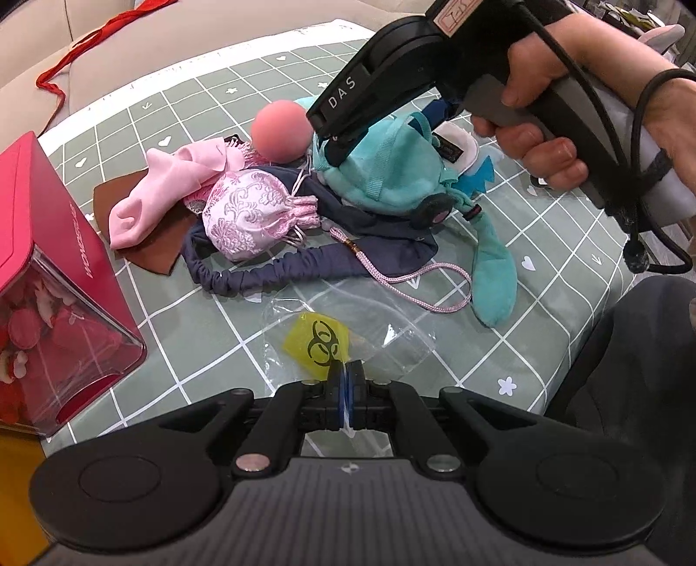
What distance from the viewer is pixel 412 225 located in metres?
0.220

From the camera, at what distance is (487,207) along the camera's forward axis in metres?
0.265

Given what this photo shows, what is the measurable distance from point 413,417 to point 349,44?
52.4 cm

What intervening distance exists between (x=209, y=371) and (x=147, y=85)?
391 millimetres

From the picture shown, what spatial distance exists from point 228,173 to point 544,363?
26.0 cm

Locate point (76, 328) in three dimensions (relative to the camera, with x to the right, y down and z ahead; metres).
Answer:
(-0.133, 0.018, 0.115)

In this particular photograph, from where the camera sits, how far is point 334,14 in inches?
19.47

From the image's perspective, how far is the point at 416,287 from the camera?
21.9 cm

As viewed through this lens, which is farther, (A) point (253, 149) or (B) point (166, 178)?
(A) point (253, 149)

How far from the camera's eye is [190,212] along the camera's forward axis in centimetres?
21.4

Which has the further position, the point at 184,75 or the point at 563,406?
the point at 184,75

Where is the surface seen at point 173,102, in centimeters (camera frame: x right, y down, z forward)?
(-20.2, -21.7, 28.5)

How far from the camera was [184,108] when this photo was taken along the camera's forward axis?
0.281m

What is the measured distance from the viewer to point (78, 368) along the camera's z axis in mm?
129

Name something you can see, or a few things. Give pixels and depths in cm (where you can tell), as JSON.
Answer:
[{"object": "pink brocade pouch", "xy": [247, 217], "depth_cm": 18.7}, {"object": "pink cloth", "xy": [165, 183], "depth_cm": 18.4}, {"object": "clear plastic bag", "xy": [370, 322]}, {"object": "navy elastic band", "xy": [278, 270]}, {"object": "pink foam ball", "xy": [280, 130], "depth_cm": 21.9}, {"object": "red box", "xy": [47, 243]}]

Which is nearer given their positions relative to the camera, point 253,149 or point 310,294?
point 310,294

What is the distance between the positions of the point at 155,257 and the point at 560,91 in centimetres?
25.3

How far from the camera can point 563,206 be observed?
0.290 meters
